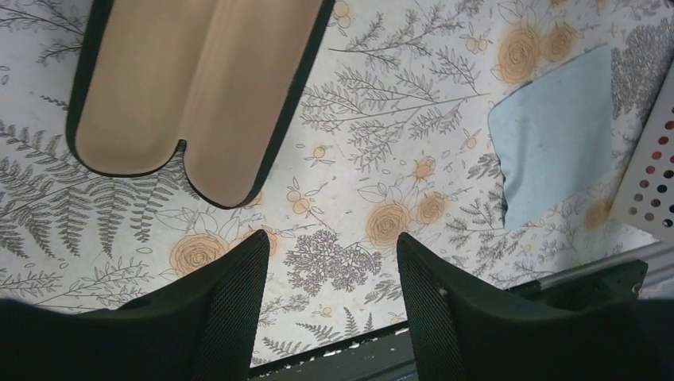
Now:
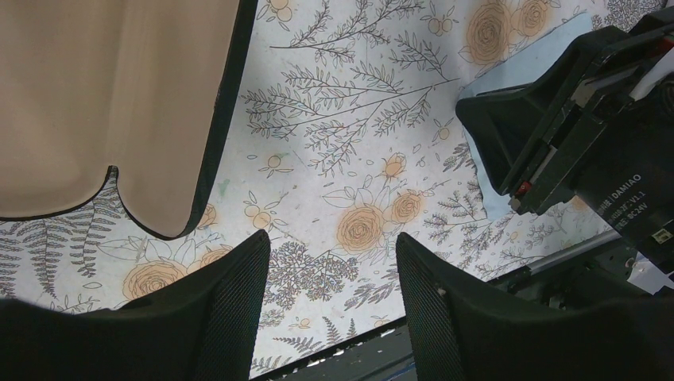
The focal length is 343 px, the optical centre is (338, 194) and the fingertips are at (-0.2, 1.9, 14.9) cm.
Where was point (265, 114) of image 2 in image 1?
[317, 108]
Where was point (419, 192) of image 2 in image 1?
[444, 196]
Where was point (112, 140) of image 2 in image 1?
[186, 116]
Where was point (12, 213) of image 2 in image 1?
[103, 168]
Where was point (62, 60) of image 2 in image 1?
[157, 43]
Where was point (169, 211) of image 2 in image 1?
[229, 184]
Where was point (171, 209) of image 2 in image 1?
[232, 180]
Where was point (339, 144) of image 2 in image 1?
[377, 142]
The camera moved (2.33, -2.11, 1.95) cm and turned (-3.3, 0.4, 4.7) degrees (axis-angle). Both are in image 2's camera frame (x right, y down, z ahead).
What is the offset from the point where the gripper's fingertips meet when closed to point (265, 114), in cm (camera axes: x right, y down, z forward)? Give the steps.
Match in image 1: (317, 108)
Lens distortion: small
Without the rotation = (317, 108) rotated by (3.3, -0.4, -4.7) degrees = (306, 89)
Shift in x = 306 − 265 = 41 px
Pixels from centre = 306 − 338 = -32 px
Depth = (focal length × move right − pixels from centre × move ahead) ÷ shift = (343 × 2.33 − (-32) × 1.95) ÷ 41 = (799.19 − (-62.4)) ÷ 41 = 861.59 ÷ 41 = 21.0 cm
Right of the camera = (x − centre x) × depth ÷ focal length = (265 − 338) × 21.0 ÷ 343 = -4.5 cm
Down from the camera = (y − centre y) × depth ÷ focal length = (114 − 194) × 21.0 ÷ 343 = -4.9 cm
From the fingertips = (right, down, depth) − fingertips = (-4.5, -4.9, 21.0) − (-0.2, 1.9, 14.9) = (-4.3, -6.8, 6.1) cm
Between the fingers? no
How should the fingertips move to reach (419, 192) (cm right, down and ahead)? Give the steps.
Match in image 1: (444, 196)
Lens distortion: small
Without the rotation = (444, 196) rotated by (3.3, -0.4, -4.7) degrees = (441, 168)
Shift in y = 168 − 192 = -24 px
Pixels from centre = 168 − 194 = -26 px
Depth = (focal length × move down − pixels from centre × move ahead) ÷ shift = (343 × (-2.11) − (-26) × 1.95) ÷ (-24) = (-723.73 − (-50.7)) ÷ (-24) = -673.03 ÷ (-24) = 28.0 cm
Right of the camera = (x − centre x) × depth ÷ focal length = (419 − 338) × 28.0 ÷ 343 = 6.6 cm
Down from the camera = (y − centre y) × depth ÷ focal length = (192 − 194) × 28.0 ÷ 343 = -0.2 cm
From the fingertips = (right, down, depth) − fingertips = (6.6, -0.2, 28.0) − (-0.2, 1.9, 14.9) = (6.8, -2.1, 13.1) cm
Between the fingers? no
